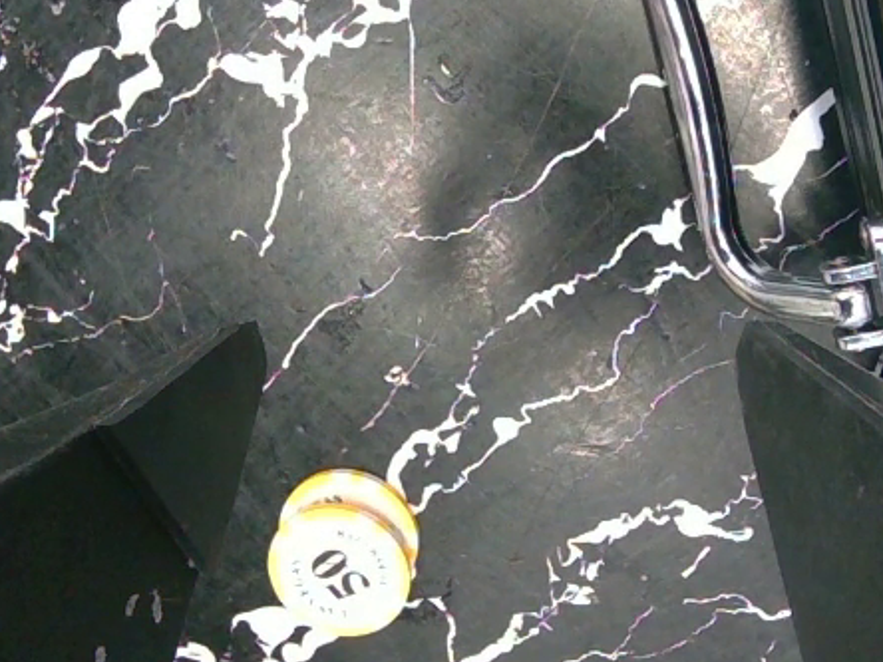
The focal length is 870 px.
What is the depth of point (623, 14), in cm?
20.5
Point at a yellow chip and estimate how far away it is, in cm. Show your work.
Location: (341, 571)
Edge pixels: (269, 570), (410, 570)
Size in pixels = 410 - 269 = 141 px
True size: about 4.0 cm
Depth = focal length * true size / size in pixels = 870 * 4.0 / 141 = 24.7 cm
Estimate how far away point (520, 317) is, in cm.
22.5
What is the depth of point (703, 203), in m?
0.207
